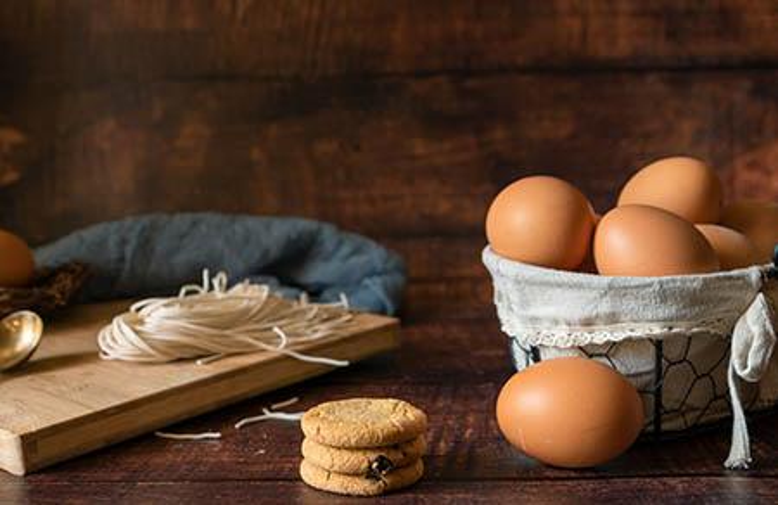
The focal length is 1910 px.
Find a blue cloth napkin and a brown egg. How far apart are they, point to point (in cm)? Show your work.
Blue cloth napkin: at (235, 255), depth ≈ 108.8 cm
Brown egg: at (569, 412), depth ≈ 74.2 cm
Gap across the image ≈ 16.8 cm
Depth gap = 108.8 - 74.2 = 34.6 cm
Total distance = √(gap across the image² + depth gap²) = √(16.8² + 34.6²) = 38.5 cm
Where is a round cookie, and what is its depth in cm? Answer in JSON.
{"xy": [363, 422], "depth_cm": 74.5}
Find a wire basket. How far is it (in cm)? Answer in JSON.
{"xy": [666, 367], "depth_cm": 78.6}
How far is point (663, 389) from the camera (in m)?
0.789
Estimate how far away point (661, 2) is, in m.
1.136
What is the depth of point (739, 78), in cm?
114.3
